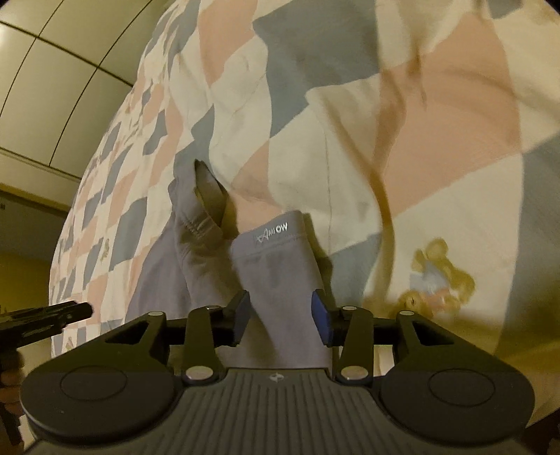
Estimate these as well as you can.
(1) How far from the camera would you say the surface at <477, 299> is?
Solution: approx. 12.2 cm
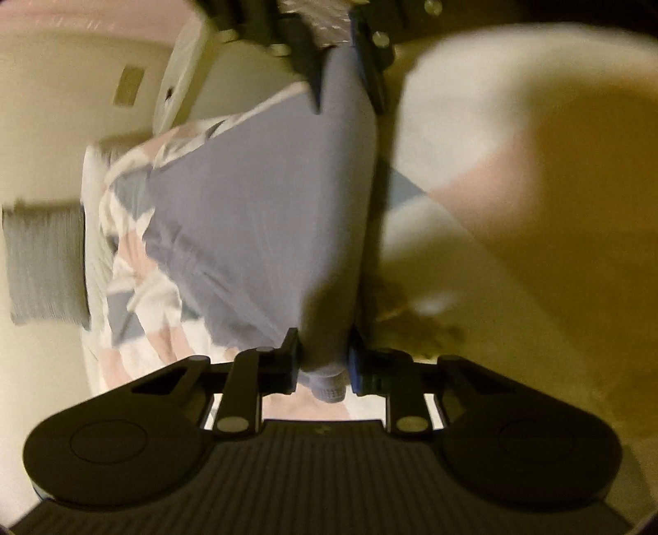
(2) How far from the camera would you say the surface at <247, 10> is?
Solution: approx. 12.5 cm
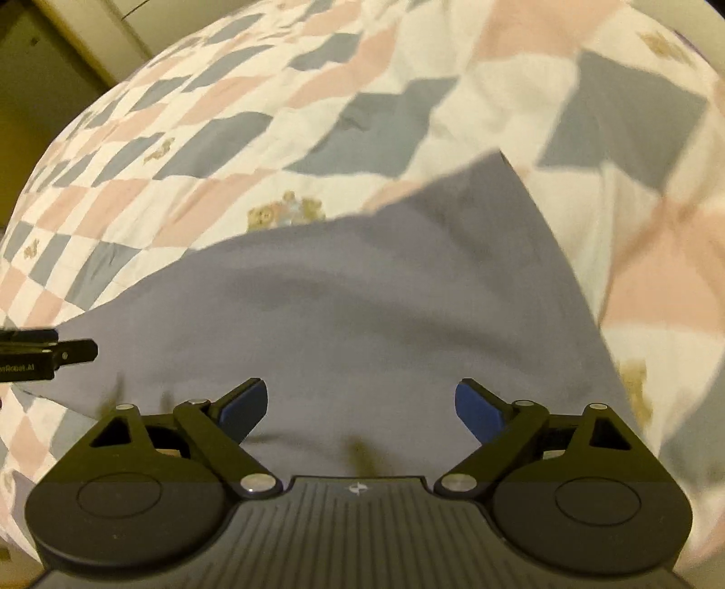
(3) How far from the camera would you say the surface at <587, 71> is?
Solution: approx. 18.1 cm
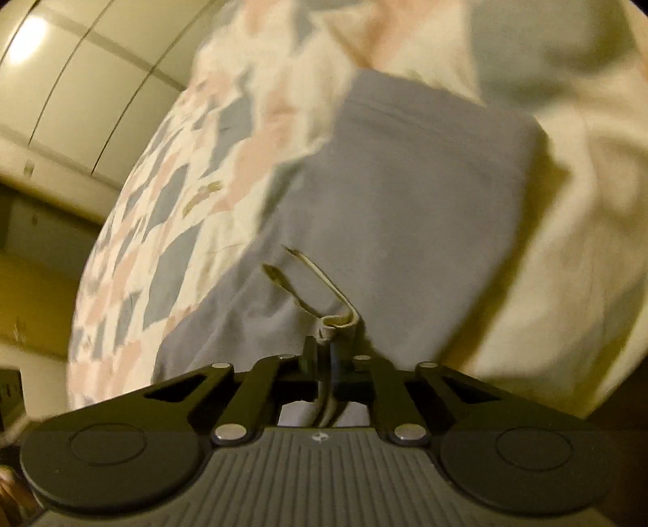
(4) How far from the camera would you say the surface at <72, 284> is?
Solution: approx. 201.7 cm
